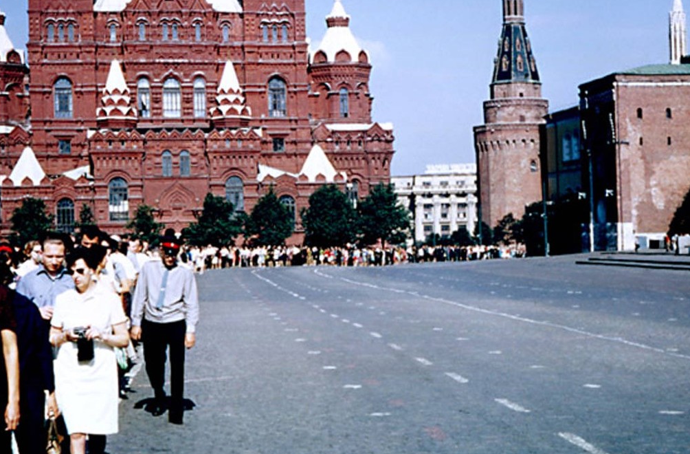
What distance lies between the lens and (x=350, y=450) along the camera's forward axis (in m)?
10.2

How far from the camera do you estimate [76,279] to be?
376 inches

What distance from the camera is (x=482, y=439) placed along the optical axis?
10.5 meters

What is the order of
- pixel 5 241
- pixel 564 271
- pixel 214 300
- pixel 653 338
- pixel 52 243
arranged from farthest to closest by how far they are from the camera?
pixel 564 271
pixel 214 300
pixel 653 338
pixel 5 241
pixel 52 243

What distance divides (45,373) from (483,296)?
87.6 feet

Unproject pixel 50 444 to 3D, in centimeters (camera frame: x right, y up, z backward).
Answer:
(-199, -146, -936)

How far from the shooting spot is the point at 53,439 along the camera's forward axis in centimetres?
936

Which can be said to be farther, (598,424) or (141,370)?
(141,370)

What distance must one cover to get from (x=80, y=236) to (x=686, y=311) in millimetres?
15562

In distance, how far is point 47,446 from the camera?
9350 millimetres

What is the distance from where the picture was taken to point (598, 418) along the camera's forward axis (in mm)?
11443

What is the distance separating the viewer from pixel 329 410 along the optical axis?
12522 mm

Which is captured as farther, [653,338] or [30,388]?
[653,338]

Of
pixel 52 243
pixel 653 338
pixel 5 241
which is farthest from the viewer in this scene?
pixel 653 338

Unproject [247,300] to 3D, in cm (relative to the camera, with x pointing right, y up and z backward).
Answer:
(-254, -192, -3591)

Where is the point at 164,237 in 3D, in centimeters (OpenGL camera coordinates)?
(-173, -10, -1325)

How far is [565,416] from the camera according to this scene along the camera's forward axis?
11635mm

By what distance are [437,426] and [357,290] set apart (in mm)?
29376

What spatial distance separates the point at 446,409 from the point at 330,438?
5.79 feet

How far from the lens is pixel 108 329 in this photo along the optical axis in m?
9.39

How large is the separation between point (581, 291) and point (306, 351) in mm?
18380

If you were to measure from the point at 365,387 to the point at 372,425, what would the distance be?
274 cm

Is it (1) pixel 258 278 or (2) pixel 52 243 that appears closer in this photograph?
(2) pixel 52 243
